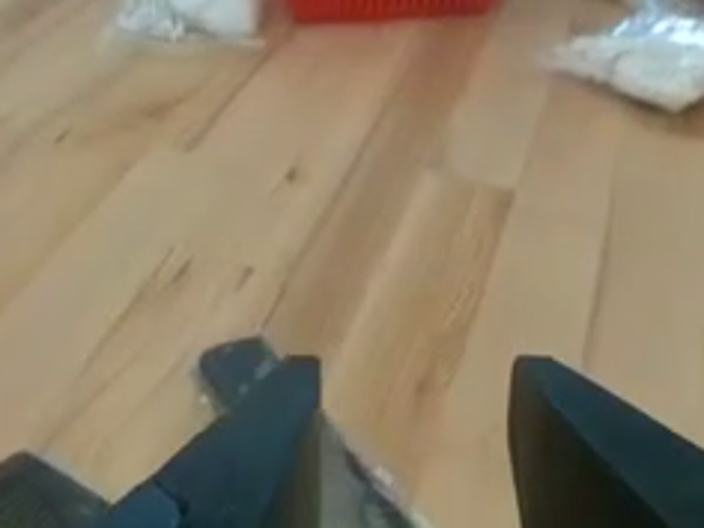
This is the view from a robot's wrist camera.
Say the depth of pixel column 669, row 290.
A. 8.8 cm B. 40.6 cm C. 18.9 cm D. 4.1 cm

B

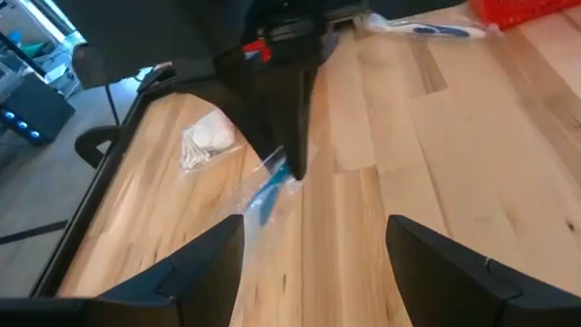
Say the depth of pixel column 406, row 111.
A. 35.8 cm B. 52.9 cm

A

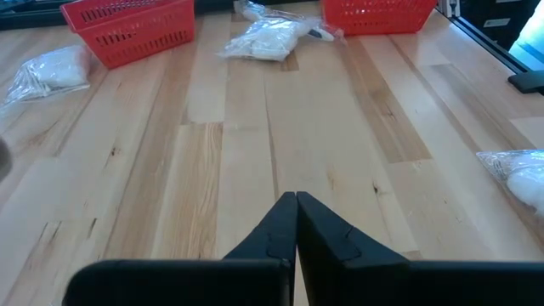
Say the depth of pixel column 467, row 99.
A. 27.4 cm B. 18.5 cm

A

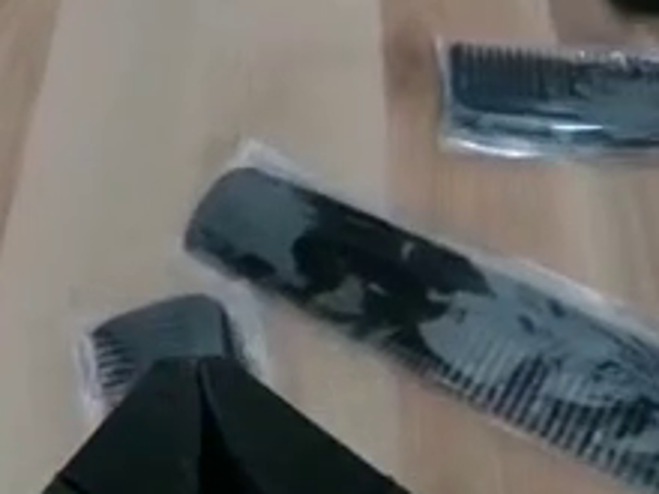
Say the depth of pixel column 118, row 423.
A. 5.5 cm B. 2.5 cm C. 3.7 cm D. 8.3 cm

D

